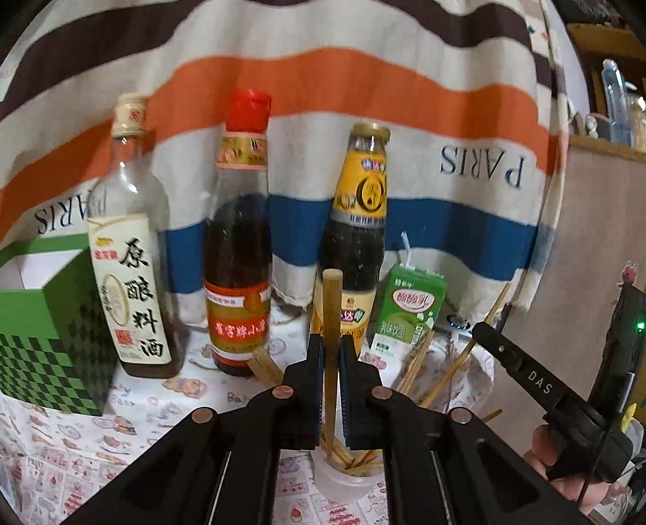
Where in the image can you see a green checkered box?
(41,331)

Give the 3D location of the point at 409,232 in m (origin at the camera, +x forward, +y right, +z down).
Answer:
(0.293, 0.102, -0.036)

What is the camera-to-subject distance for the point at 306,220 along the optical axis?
23.1 centimetres

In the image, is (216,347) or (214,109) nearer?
(214,109)

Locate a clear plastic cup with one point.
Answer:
[350,473]

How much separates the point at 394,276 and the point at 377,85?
0.196 m

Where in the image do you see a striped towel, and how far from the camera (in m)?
[328, 77], 0.178 m

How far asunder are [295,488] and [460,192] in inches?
16.30

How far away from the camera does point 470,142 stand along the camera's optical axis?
0.780ft

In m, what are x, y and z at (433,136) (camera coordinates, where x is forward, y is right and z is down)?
(0.249, 0.124, -0.144)

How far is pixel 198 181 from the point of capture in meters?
0.189

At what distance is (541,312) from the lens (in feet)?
0.875

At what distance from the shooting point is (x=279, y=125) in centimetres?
21.6

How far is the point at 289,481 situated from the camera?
0.240m

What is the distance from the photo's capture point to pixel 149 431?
0.605ft

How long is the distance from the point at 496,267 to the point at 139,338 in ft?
1.149

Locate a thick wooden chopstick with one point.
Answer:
[331,296]

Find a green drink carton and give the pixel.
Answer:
[408, 314]

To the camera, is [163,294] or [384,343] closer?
[163,294]

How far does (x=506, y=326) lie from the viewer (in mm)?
329

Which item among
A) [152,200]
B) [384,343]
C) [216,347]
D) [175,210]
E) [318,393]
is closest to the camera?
[318,393]

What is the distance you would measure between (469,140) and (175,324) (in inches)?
14.71
